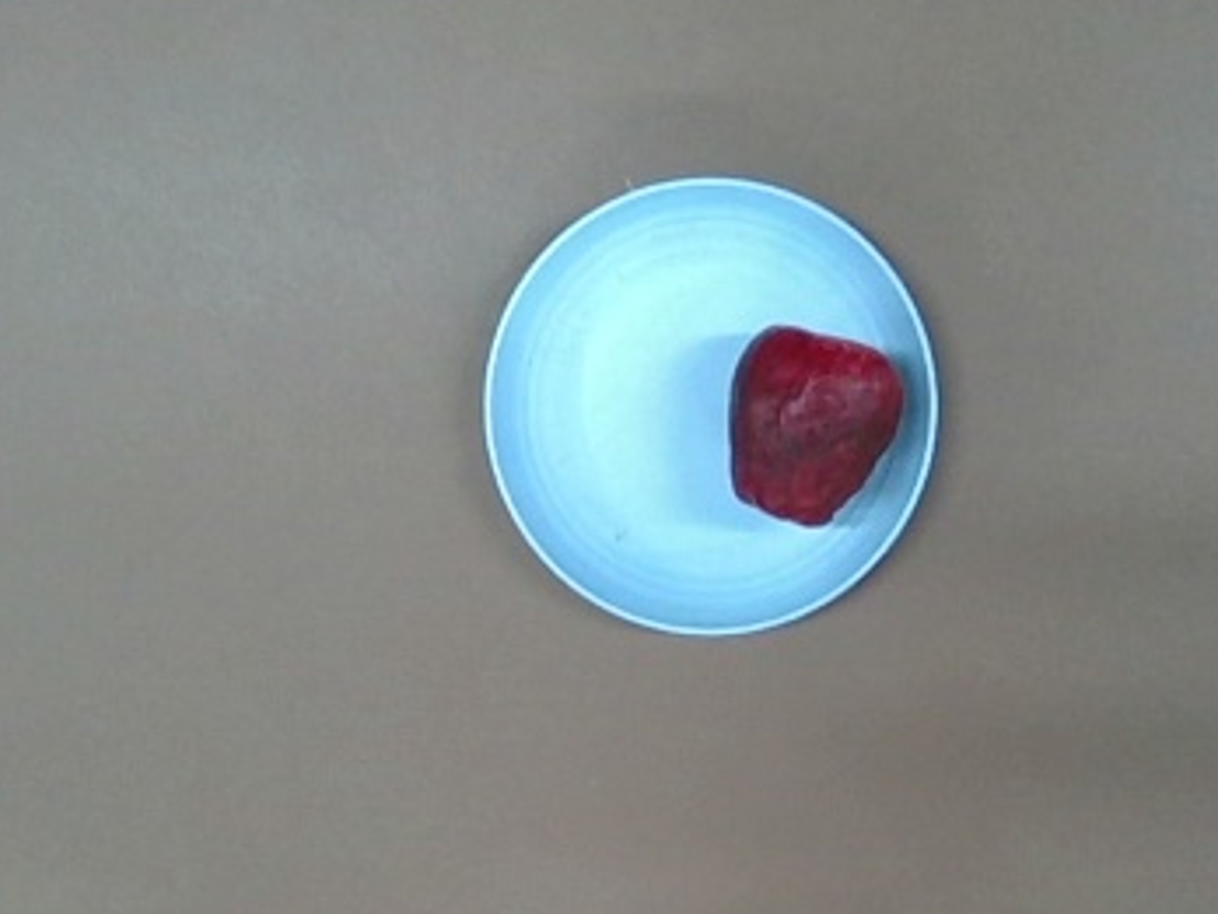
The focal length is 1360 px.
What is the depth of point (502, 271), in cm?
61.4
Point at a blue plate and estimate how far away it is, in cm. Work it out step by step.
Pixel: (628, 323)
Opposite edges: (712, 180), (712, 632)
Apparent span = 632 - 180 = 452 px
True span ≈ 19.9 cm
Distance = focal length · true span / apparent span = 1360 · 19.9 / 452 = 59.9 cm
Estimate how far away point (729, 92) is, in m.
0.59
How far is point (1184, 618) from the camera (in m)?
0.63
